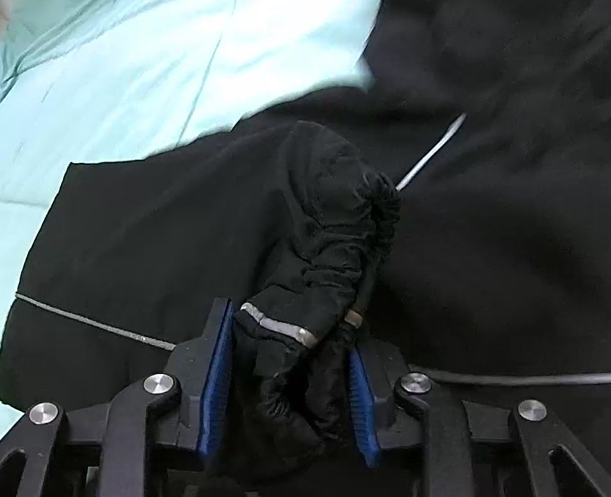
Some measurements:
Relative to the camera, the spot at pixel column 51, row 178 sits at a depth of 37.5 cm.
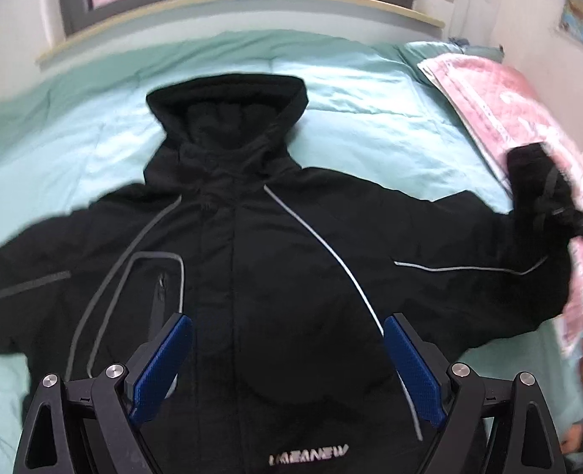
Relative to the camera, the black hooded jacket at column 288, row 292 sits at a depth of 27.1 cm.
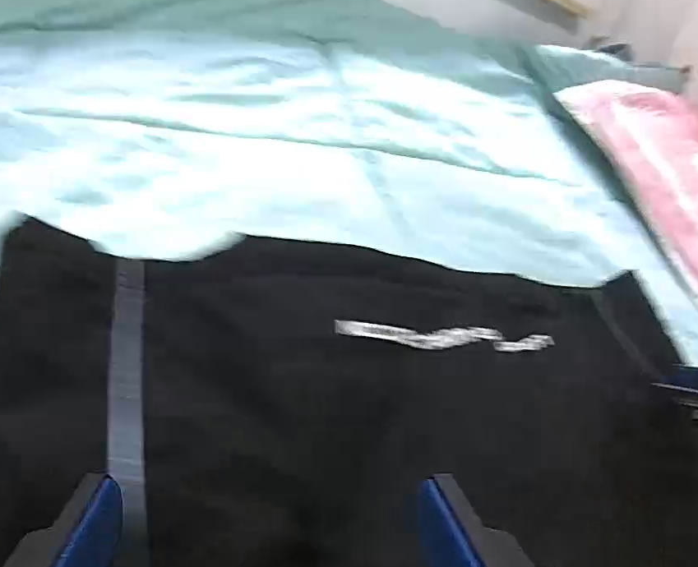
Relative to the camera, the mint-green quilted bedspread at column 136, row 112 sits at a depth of 48.6 cm.
